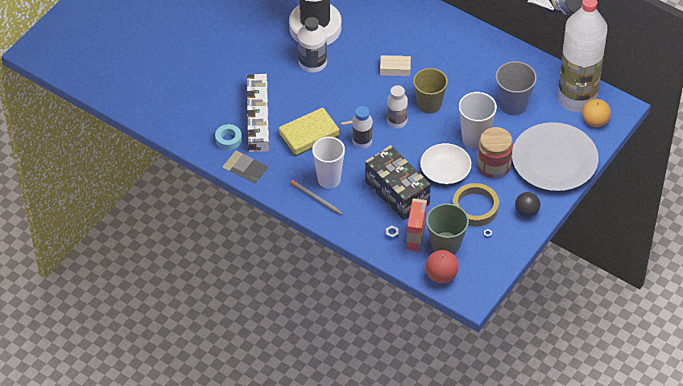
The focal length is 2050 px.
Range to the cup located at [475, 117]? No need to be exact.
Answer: About 4.4 m from the camera.
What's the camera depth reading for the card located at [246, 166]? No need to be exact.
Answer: It's 4.4 m away.
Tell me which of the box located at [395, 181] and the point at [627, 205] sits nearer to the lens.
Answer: Should be the box located at [395, 181].
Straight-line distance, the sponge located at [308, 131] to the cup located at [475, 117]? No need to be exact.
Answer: Somewhere around 0.4 m.
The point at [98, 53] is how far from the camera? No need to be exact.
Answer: The camera is 4.6 m from the point at [98, 53].
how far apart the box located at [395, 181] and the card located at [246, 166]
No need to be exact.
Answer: About 0.3 m, straight-line.
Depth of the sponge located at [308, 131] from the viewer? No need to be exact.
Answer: Roughly 4.4 m from the viewpoint.
